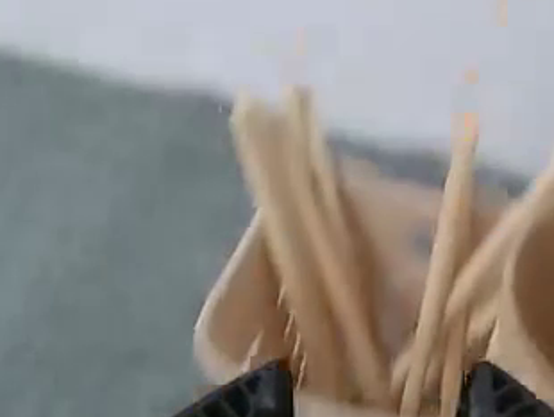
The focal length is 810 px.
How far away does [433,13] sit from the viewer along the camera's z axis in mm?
396

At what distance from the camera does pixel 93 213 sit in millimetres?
443

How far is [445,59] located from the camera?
0.41 metres

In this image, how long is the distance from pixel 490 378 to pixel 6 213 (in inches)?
14.91

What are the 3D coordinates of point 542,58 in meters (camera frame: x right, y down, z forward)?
(0.129, -0.073, 0.389)

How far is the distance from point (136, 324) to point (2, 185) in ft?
0.42

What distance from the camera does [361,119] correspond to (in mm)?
465

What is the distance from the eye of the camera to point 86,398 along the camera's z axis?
37.7 centimetres

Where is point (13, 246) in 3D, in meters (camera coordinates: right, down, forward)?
(-0.138, 0.020, 0.437)

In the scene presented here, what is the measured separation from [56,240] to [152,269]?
58 mm

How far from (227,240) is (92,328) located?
0.08 m

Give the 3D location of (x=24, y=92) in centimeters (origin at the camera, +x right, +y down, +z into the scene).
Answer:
(-15.3, -7.1, 50.6)

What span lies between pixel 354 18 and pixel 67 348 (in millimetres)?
218

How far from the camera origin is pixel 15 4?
517 millimetres

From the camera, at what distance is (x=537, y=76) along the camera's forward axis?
0.40 meters

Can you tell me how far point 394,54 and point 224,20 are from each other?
0.10 m

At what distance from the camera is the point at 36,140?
48.1cm

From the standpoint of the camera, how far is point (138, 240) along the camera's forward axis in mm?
428
